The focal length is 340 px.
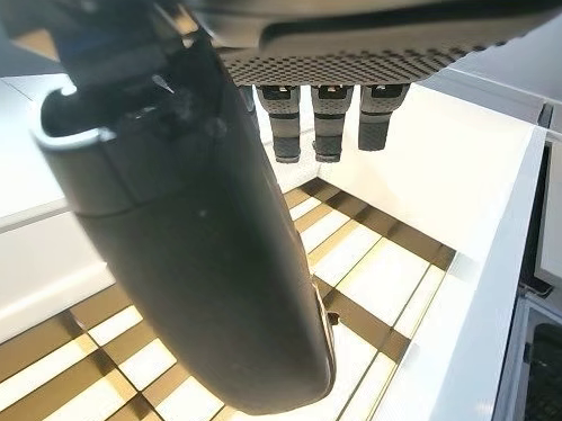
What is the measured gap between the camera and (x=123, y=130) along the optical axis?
0.052 meters

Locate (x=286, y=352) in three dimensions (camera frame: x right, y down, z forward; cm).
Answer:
(0.1, 3.2, 7.6)

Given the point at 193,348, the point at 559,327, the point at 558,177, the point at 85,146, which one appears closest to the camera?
the point at 85,146

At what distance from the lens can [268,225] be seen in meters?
0.067

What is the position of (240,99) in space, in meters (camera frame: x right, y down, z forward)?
(-0.007, -0.020, 0.063)

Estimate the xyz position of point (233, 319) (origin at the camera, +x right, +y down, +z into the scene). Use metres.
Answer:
(-0.010, 0.022, 0.069)

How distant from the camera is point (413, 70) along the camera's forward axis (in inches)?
3.24

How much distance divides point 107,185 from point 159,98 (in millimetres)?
16

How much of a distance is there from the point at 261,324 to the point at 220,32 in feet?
0.189

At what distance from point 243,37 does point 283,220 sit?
0.036 meters

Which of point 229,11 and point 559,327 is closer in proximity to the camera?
point 229,11

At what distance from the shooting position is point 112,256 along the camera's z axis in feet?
0.209

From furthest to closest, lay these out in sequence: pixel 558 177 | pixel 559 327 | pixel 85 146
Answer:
pixel 558 177, pixel 559 327, pixel 85 146

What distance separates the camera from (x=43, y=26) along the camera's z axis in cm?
5.3

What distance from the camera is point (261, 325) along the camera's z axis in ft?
0.234

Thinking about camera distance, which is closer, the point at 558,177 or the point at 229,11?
the point at 229,11

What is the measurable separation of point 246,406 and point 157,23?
8.4 cm

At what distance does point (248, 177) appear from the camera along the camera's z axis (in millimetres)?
62

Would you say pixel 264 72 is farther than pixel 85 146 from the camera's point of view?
Yes

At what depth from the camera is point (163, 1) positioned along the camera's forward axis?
0.054 m

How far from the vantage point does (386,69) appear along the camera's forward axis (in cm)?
8.2

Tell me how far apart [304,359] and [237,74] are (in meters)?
0.076
